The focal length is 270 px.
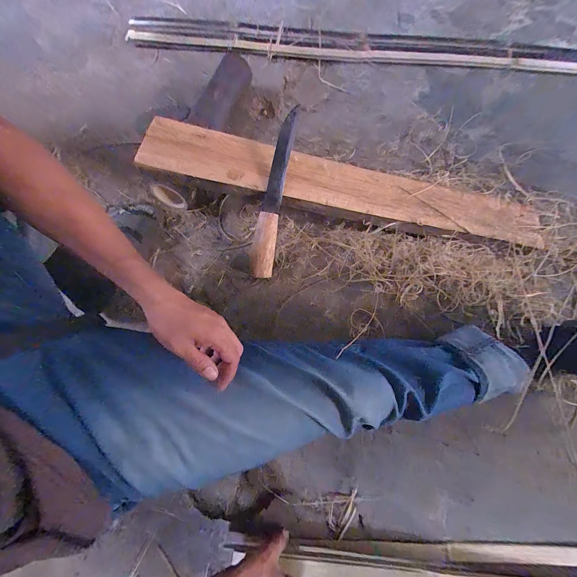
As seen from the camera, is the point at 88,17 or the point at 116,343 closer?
the point at 116,343

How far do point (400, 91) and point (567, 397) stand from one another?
2.559 feet

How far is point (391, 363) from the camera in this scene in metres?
0.404

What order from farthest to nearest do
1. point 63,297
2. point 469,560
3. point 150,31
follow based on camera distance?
point 150,31 → point 469,560 → point 63,297

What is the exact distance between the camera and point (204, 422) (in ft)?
1.044

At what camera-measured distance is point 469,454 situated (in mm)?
474

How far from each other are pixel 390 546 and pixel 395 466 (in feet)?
0.358

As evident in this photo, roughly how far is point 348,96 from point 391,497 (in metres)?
0.930

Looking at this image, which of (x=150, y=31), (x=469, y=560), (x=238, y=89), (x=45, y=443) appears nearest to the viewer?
(x=45, y=443)

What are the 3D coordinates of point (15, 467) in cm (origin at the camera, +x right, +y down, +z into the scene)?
(-24.2, 15.9, 24.2)

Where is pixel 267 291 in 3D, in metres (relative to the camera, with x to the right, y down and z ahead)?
(-0.044, 0.007, 0.568)

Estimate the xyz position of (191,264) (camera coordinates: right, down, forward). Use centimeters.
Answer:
(-20.5, -5.1, 58.1)

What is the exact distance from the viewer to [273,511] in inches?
17.03

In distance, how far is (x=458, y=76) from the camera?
75.1 cm

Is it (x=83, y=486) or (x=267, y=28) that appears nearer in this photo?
(x=83, y=486)

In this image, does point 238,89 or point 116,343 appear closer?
point 116,343

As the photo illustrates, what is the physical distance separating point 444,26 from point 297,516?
1.332m

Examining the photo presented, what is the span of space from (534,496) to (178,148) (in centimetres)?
87.5

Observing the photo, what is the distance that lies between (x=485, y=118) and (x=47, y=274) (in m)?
0.982

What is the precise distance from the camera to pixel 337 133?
72.1 centimetres

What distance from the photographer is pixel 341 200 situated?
21.44 inches

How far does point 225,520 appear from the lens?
43.2 cm

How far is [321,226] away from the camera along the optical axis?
0.602m
